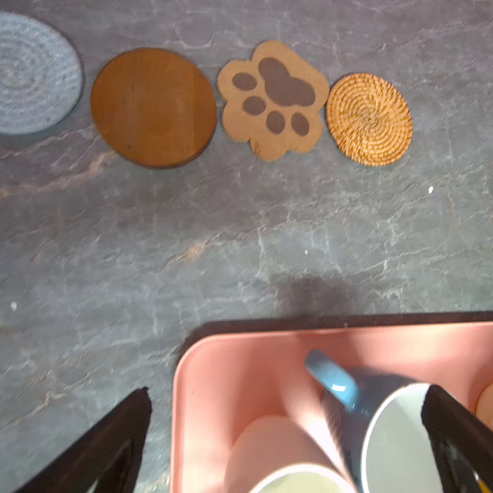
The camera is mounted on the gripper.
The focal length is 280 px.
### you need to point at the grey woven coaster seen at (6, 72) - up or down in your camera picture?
up

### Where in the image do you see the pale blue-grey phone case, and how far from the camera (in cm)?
pale blue-grey phone case not visible

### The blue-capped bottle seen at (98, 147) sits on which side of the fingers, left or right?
can't see any blue-capped bottle

